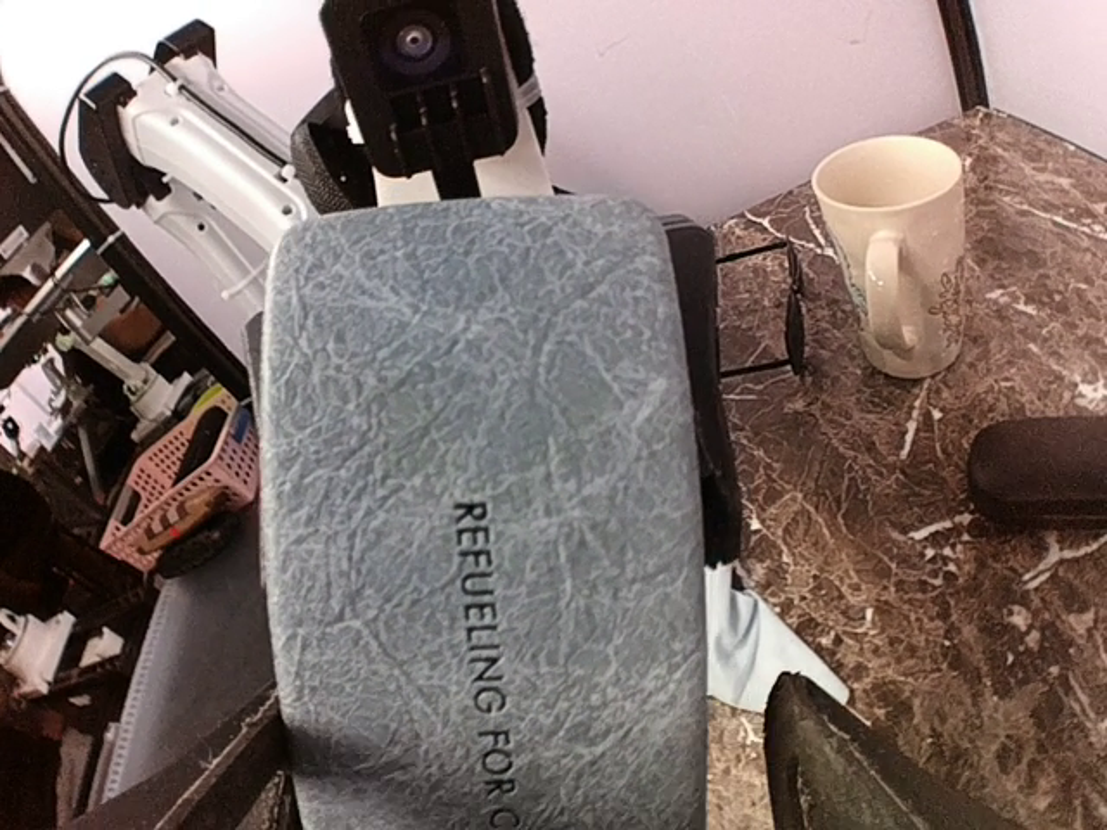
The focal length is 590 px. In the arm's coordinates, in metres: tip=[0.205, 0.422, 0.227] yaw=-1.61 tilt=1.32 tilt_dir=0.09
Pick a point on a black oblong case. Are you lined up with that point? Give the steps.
Black oblong case: at (1038, 472)
Spot straight below the gripper: (539, 717)
Offset right in the picture ≈ 0.193 m
Offset up in the picture ≈ 0.115 m
Picture right, in the arm's axes = (cos(yaw), sin(yaw)) = (cos(-1.61), sin(-1.61)) = (-0.039, -0.999)
Picture up, in the arm's axes = (-sin(yaw), cos(yaw)) = (0.999, -0.039)
Move = offset right · picture right + offset up · picture up = 0.193 · (-0.039, -0.999) + 0.115 · (0.999, -0.039) = (0.107, -0.197) m
New position = tip + move = (0.205, 0.422) + (0.107, -0.197) = (0.312, 0.225) m
Length of the move = √(0.107² + (-0.197)²) = 0.224 m
Lined up (within 0.02 m)? 0.224 ≥ 0.02, so no
